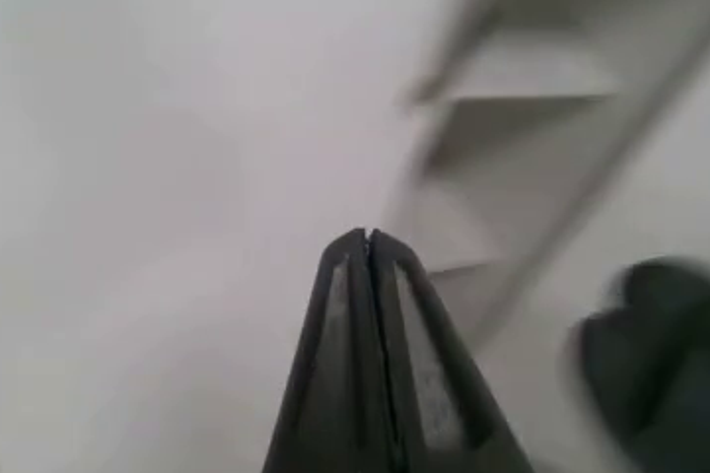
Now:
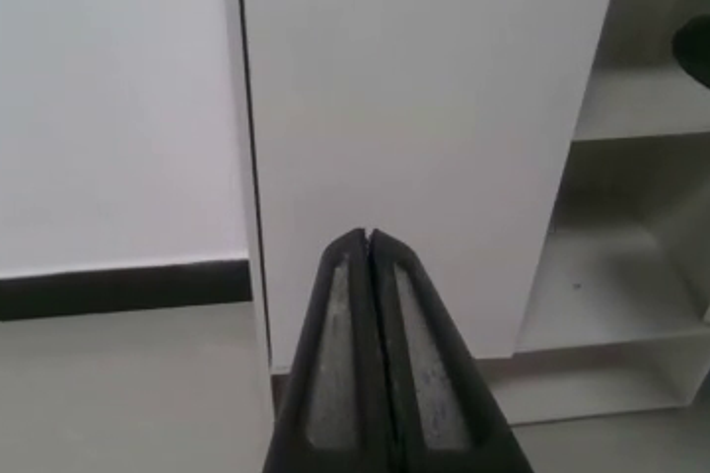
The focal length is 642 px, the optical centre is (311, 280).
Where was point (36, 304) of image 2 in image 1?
out of view
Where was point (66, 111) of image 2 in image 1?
out of view
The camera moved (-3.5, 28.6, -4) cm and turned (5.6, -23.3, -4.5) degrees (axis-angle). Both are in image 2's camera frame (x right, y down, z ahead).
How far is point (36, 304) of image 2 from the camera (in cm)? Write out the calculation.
In image 1: out of view, so can't triangulate
Estimated depth ≈ 93.1 cm
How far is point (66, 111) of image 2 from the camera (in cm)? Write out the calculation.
In image 1: out of view, so can't triangulate
Estimated depth ≈ 78.4 cm
